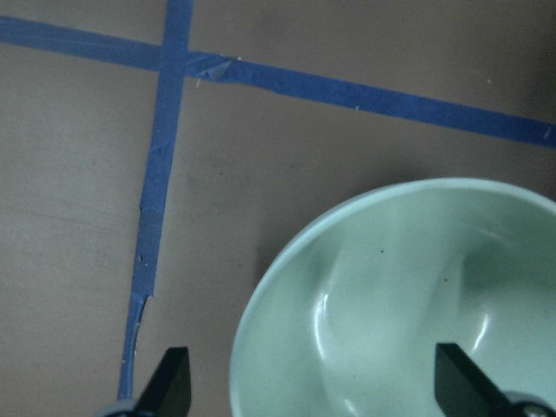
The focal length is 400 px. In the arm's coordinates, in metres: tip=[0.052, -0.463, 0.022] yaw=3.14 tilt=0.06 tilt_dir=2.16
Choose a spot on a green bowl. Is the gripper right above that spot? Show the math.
Green bowl: at (413, 265)
Spot straight below the gripper: (305, 333)
Gap right in the image ≈ 0.049 m
Gap up in the image ≈ 0.027 m
Image right, in the arm's axes = (cos(yaw), sin(yaw)) = (cos(3.14), sin(3.14)) = (-1.000, 0.002)
Image up, in the arm's axes = (-sin(yaw), cos(yaw)) = (-0.002, -1.000)
Move = gap right × image right + gap up × image up = 0.049 × (-1.000, 0.002) + 0.027 × (-0.002, -1.000) = (-0.049, -0.027) m
Goal = tip + move = (0.052, -0.463) + (-0.049, -0.027) = (0.003, -0.490) m
Distance to move = √((-0.049)² + (-0.027)²) = 0.056 m
Lined up (within 0.02 m)? 0.056 ≥ 0.02, so no
